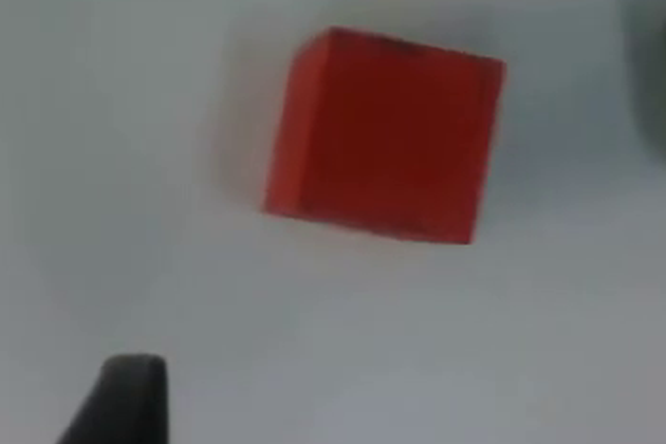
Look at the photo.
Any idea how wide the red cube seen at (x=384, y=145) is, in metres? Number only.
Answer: 0.061
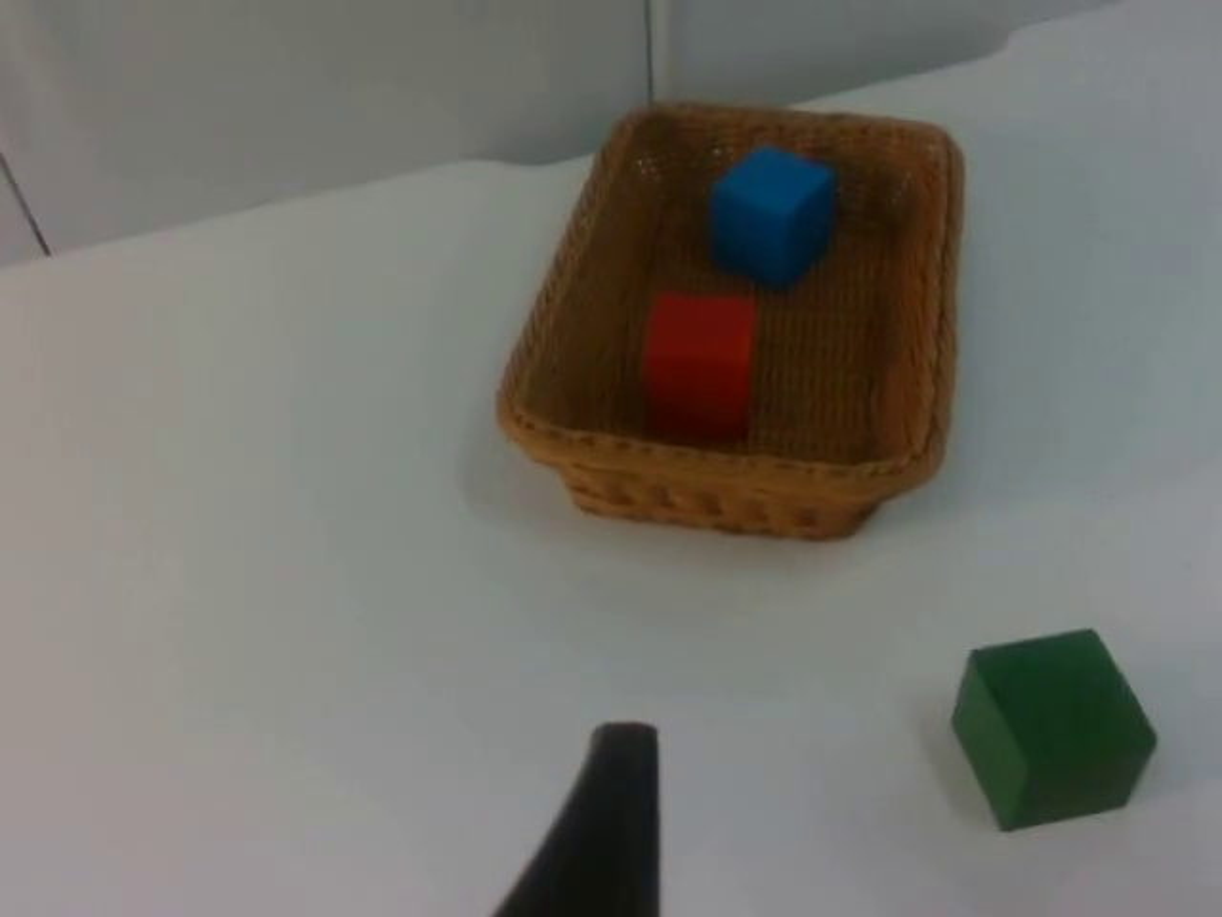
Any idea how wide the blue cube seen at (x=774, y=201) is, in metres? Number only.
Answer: 0.070
